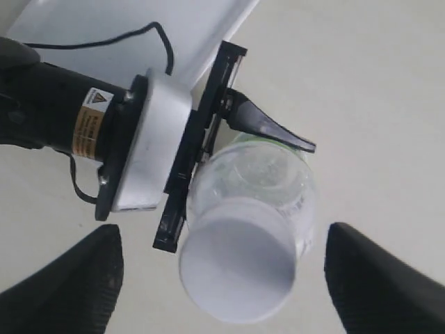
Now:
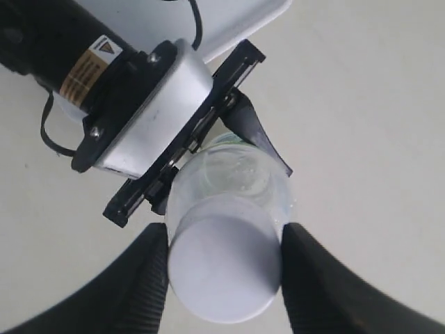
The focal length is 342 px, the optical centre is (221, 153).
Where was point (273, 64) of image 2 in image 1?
[267, 48]
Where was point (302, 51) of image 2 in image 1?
[292, 25]
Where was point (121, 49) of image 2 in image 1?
[112, 94]
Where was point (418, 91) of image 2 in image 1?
[428, 16]
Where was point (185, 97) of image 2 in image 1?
[169, 119]
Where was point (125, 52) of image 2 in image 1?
[116, 96]
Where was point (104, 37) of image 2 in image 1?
[93, 89]
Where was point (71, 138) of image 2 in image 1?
hidden
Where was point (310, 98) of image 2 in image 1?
[316, 67]
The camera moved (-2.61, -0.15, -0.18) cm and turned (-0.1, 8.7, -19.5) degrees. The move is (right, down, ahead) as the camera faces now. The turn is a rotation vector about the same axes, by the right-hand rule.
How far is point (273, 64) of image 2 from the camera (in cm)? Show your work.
In image 1: (267, 48)
Lens distortion: small
Corrected for the turn = (267, 48) rotated by (0.1, -8.7, 19.5) degrees = (248, 61)
Parallax in x = 248 - 273 = -25 px
Pixels from centre = 248 - 221 = 27 px
Depth = (focal length * move right - pixels from centre * move ahead) / parallax = (342 * (-2.61) - 27 * (-0.18)) / (-25) = (-892.62 - (-4.86)) / (-25) = -887.76 / (-25) = 35.5 cm
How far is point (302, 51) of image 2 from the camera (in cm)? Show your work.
In image 1: (292, 25)
Lens distortion: small
Corrected for the turn = (292, 25) rotated by (0.1, -8.7, 19.5) degrees = (277, 50)
Parallax in x = 277 - 302 = -25 px
Pixels from centre = 277 - 221 = 56 px
Depth = (focal length * move right - pixels from centre * move ahead) / parallax = (342 * (-2.61) - 56 * (-0.18)) / (-25) = (-892.62 - (-10.08)) / (-25) = -882.54 / (-25) = 35.3 cm
